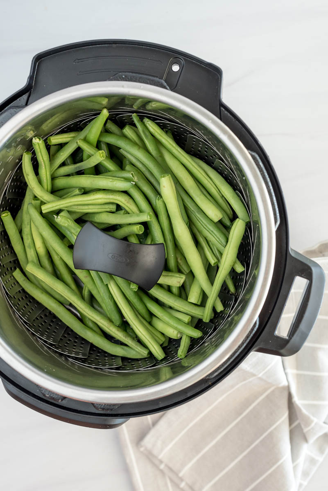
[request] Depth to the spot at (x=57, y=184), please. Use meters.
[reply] 0.453 m.
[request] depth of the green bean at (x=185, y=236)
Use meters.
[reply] 0.443 m.
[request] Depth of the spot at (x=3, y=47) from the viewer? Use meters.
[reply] 0.531 m.
